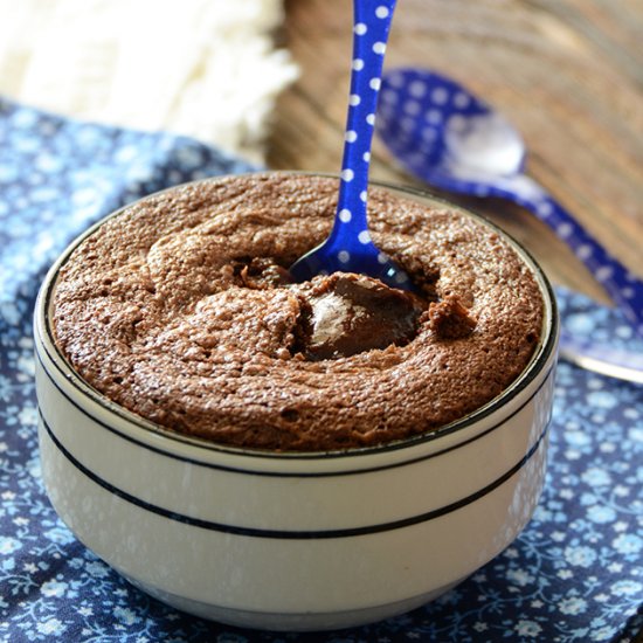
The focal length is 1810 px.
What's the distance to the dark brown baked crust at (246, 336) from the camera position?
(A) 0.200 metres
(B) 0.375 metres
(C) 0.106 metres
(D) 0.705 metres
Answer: B
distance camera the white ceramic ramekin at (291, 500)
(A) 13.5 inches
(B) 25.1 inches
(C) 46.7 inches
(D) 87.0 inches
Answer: A
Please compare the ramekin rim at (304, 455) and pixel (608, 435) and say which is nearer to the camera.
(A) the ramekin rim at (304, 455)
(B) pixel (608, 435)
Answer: A
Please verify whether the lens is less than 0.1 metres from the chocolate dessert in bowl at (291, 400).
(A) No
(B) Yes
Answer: A
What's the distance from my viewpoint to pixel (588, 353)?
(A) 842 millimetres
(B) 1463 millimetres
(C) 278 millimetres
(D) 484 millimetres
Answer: D
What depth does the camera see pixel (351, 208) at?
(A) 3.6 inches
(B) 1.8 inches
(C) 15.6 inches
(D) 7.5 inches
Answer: C
